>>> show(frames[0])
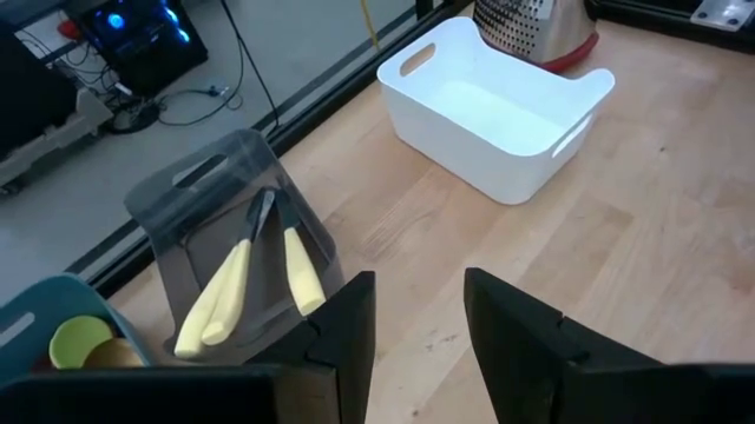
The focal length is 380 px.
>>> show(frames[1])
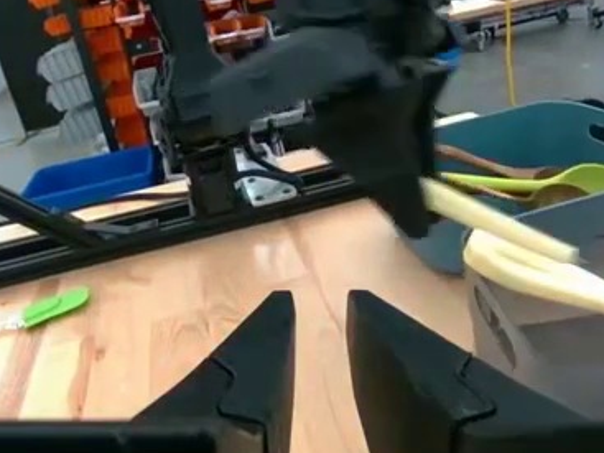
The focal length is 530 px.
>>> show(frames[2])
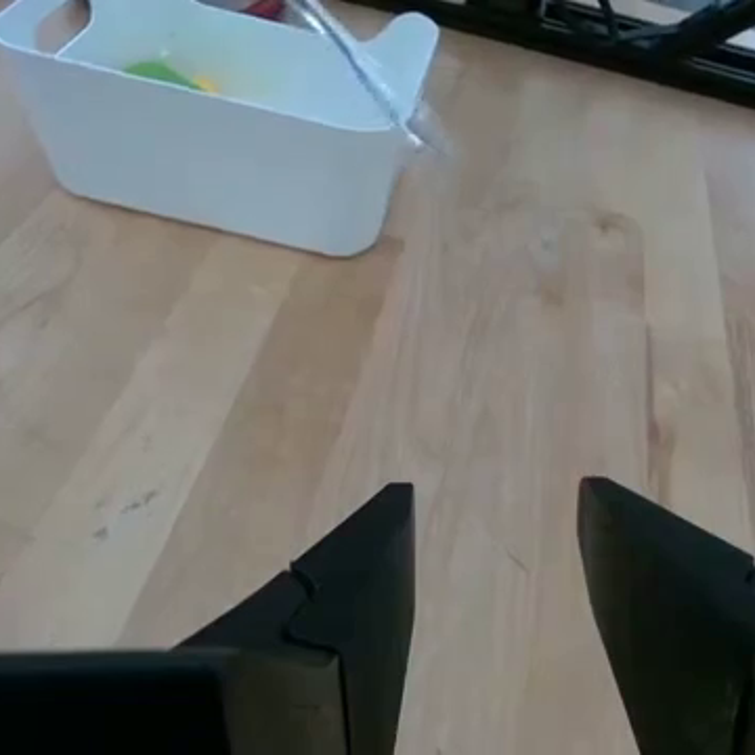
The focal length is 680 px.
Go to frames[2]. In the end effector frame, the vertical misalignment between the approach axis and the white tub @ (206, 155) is 47 millimetres up.
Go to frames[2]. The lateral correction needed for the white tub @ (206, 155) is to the left.
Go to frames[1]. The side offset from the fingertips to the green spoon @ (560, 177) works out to 230 millimetres right.
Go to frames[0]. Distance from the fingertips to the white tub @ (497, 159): 241 millimetres.
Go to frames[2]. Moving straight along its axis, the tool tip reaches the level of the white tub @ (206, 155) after 246 millimetres.
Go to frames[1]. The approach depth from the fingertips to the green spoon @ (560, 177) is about 322 millimetres.
